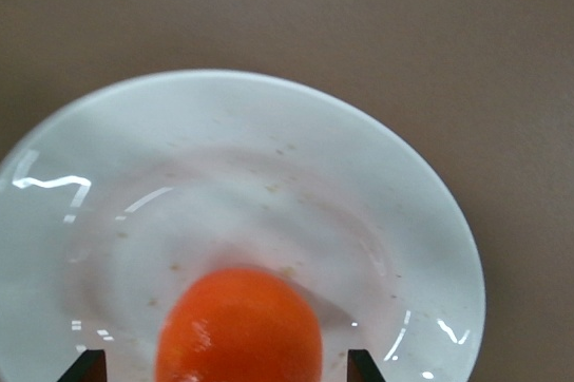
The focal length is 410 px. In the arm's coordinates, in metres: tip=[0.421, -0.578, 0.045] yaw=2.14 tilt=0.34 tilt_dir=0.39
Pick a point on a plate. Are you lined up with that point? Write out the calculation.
Plate: pixel (171, 177)
Spot straight below the gripper: (227, 358)
Offset right in the picture ≈ -0.028 m
Offset up in the picture ≈ 0.061 m
Picture right, in the arm's axes = (cos(yaw), sin(yaw)) = (cos(2.14), sin(2.14)) = (-0.539, 0.842)
Picture up, in the arm's axes = (-sin(yaw), cos(yaw)) = (-0.842, -0.539)
Move = offset right * picture right + offset up * picture up = -0.028 * (-0.539, 0.842) + 0.061 * (-0.842, -0.539) = (-0.036, -0.056) m
New position = tip + move = (0.421, -0.578) + (-0.036, -0.056) = (0.385, -0.634) m
Distance to move = sqrt((-0.036)^2 + (-0.056)^2) = 0.067 m
Lined up (within 0.02 m)? 0.067 >= 0.02, so no
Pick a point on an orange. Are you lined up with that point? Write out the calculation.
Orange: pixel (240, 357)
Spot straight below the gripper: (227, 358)
Offset right in the picture ≈ 0.005 m
Offset up in the picture ≈ 0.004 m
Picture right, in the arm's axes = (cos(yaw), sin(yaw)) = (cos(2.14), sin(2.14)) = (-0.539, 0.842)
Picture up, in the arm's axes = (-sin(yaw), cos(yaw)) = (-0.842, -0.539)
Move = offset right * picture right + offset up * picture up = 0.005 * (-0.539, 0.842) + 0.004 * (-0.842, -0.539) = (-0.006, 0.002) m
New position = tip + move = (0.421, -0.578) + (-0.006, 0.002) = (0.415, -0.576) m
Distance to move = sqrt((-0.006)^2 + 0.002^2) = 0.006 m
Lined up (within 0.02 m)? 0.006 < 0.02, so yes
